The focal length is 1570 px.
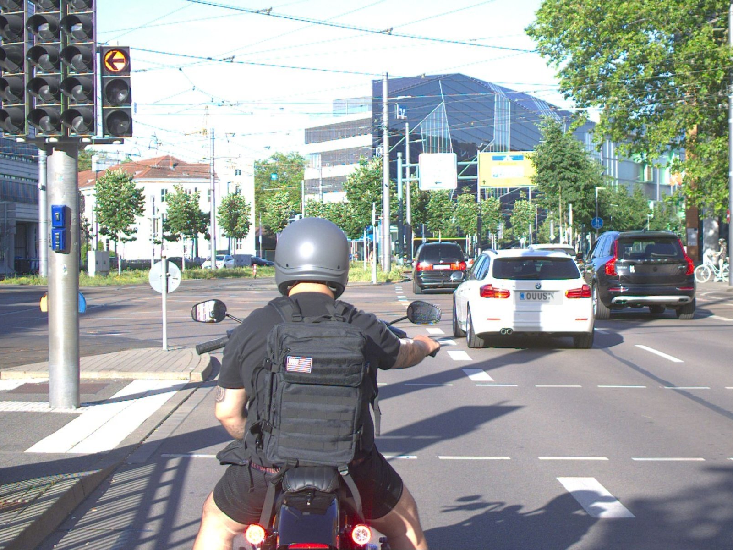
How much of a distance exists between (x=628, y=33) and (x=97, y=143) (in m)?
52.9

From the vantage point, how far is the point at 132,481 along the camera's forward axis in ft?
33.3

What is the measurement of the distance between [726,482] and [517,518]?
2.03 meters

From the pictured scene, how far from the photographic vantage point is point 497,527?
8.64 m

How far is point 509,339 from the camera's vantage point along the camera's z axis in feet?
70.6

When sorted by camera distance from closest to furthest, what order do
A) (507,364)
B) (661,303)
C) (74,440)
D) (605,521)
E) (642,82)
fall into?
(605,521) → (74,440) → (507,364) → (661,303) → (642,82)

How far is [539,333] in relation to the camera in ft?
70.9

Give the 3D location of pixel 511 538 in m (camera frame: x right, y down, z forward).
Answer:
(0.77, 1.38, 8.31)

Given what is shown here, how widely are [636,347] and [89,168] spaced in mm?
11621

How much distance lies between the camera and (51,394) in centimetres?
1544

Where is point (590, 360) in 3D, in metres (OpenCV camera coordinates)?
(2.97, 1.13, 20.79)

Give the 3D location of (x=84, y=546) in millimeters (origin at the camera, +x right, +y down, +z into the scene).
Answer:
(-1446, 1382, 8060)

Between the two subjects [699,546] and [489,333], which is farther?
[489,333]

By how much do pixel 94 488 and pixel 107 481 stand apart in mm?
471

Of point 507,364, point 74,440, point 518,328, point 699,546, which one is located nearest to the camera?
point 699,546

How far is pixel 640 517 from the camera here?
902cm

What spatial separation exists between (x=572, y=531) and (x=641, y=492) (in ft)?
4.67

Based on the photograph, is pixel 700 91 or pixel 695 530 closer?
pixel 695 530

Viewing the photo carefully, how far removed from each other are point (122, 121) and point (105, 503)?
5.30 m

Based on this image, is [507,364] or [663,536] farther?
[507,364]

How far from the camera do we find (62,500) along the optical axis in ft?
28.5

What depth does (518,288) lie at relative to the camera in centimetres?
2151

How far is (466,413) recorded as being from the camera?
47.2 ft
